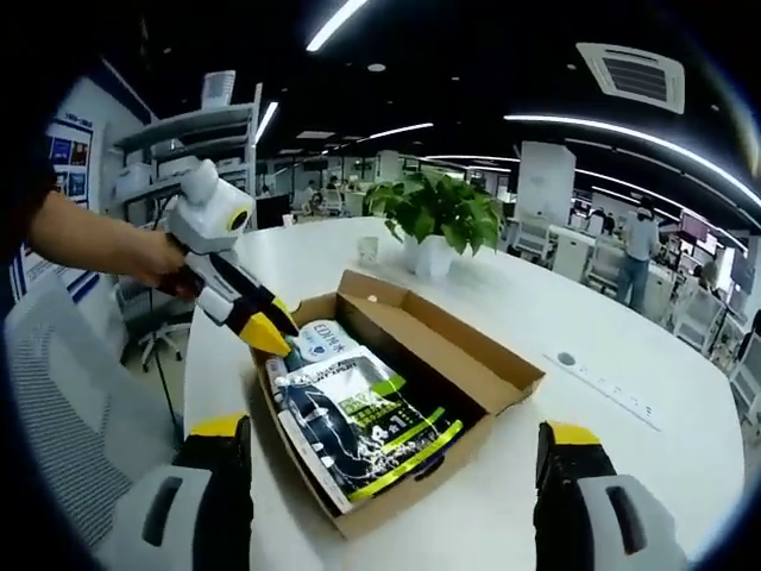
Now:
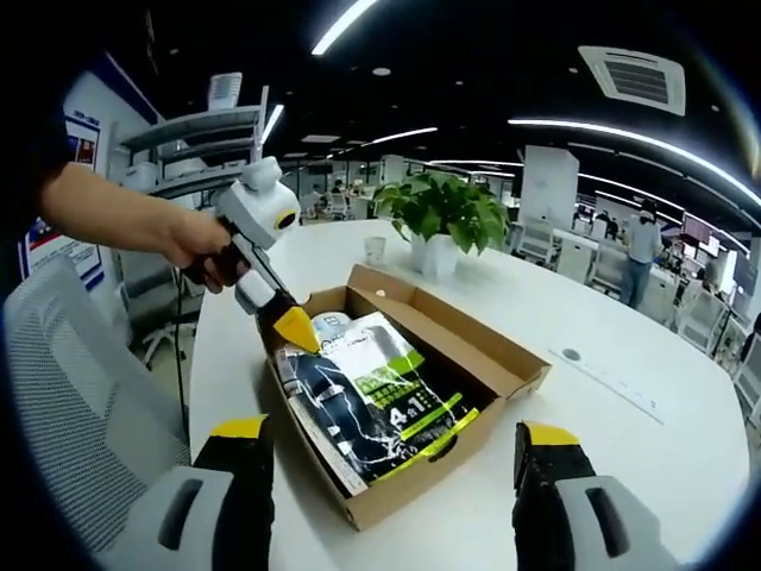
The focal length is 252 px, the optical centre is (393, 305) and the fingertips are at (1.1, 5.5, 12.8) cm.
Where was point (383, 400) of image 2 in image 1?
[365, 420]
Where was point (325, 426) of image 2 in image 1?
[310, 442]
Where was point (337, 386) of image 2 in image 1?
[321, 408]
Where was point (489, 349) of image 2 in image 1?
[482, 355]
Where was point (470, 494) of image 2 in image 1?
[459, 507]
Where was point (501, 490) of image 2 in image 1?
[491, 502]
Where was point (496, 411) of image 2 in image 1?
[486, 427]
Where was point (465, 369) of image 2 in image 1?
[453, 383]
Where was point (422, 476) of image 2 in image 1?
[407, 493]
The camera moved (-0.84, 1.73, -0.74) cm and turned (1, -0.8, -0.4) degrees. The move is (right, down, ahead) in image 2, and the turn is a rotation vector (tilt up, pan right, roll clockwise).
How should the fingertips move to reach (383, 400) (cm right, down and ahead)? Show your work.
Same point in image 1: (365, 420)
Lens distortion: too large to triangulate
Depth by eye ≈ 20.4 cm
Right of the camera ≈ -0.8 cm
Down from the camera ≈ 8.2 cm
From the fingertips = (right, down, depth) - fingertips = (-0.8, 8.2, 20.4) - (1.1, 5.5, 12.8) = (-1.9, 2.7, 7.6) cm
Between the fingers? no
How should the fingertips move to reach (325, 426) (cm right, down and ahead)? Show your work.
Same point in image 1: (310, 442)
Lens distortion: too large to triangulate
Depth by eye ≈ 18.6 cm
Right of the camera ≈ -5.6 cm
Down from the camera ≈ 10.1 cm
From the fingertips = (right, down, depth) - fingertips = (-5.6, 10.1, 18.6) - (1.1, 5.5, 12.8) = (-6.7, 4.6, 5.8) cm
Between the fingers? no
